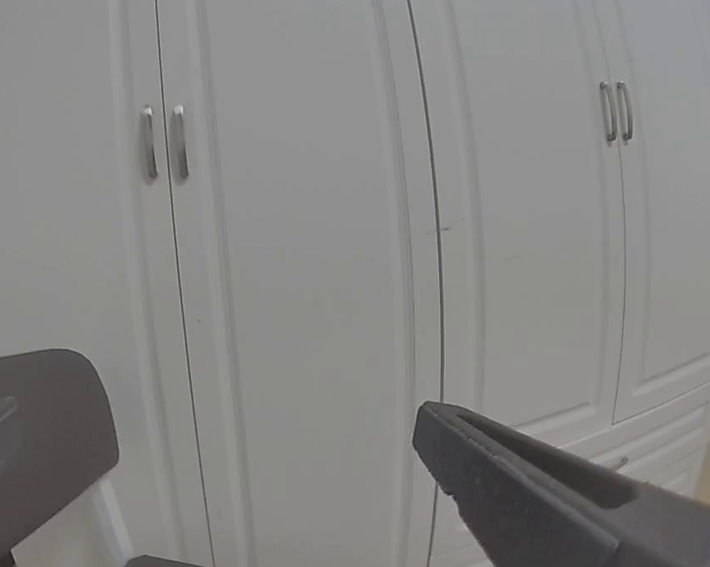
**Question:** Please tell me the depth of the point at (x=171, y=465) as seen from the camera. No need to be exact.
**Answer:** 65 centimetres

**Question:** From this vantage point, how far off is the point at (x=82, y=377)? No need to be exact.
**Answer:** 50 centimetres

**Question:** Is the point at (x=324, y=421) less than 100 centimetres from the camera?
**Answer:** yes

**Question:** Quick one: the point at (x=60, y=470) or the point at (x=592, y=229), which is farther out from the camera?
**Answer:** the point at (x=592, y=229)

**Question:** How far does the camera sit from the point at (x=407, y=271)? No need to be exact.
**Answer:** 69 centimetres

